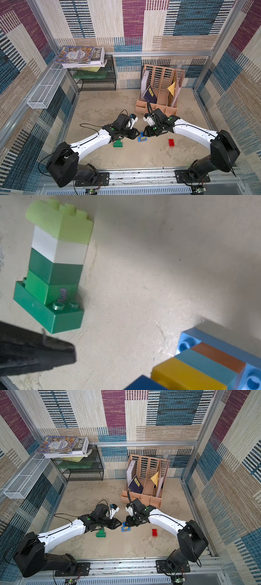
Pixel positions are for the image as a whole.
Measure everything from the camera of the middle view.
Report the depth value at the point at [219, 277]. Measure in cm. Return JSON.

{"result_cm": 16.3}

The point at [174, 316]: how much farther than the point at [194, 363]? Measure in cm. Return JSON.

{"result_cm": 6.8}

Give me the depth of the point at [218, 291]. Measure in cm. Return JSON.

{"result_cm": 16.4}

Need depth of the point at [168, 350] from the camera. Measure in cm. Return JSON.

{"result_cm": 19.1}

